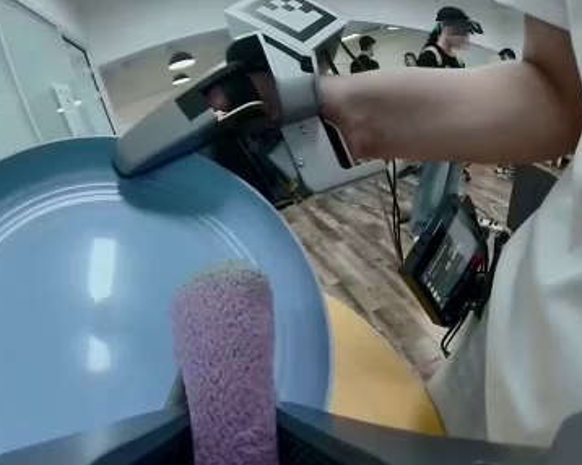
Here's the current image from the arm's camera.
**Question:** Does the camera see pixel (314, 234) from a shorter distance than pixel (322, 262)?
**Answer:** nope

**Question:** Does the camera see pixel (441, 296) from a shorter distance than pixel (181, 67)?
**Answer:** yep

**Question:** Does the camera see pixel (351, 395) from a shorter distance than pixel (88, 101)?
**Answer:** yep

**Question:** Where along the depth axis is pixel (337, 236), counting from the camera in metres? Leave out the unit.
**Answer:** 2.20

